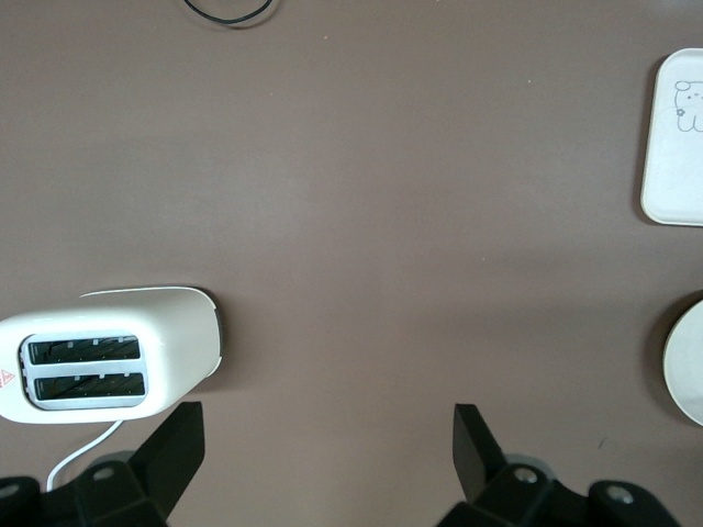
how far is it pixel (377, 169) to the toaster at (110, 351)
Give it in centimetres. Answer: 40.8
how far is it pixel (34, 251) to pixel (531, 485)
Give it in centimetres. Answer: 73.4
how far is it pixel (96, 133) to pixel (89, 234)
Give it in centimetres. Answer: 14.4
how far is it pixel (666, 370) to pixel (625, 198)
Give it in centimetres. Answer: 24.1
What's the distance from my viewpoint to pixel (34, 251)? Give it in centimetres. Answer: 62.0
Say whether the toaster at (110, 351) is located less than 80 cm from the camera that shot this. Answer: yep
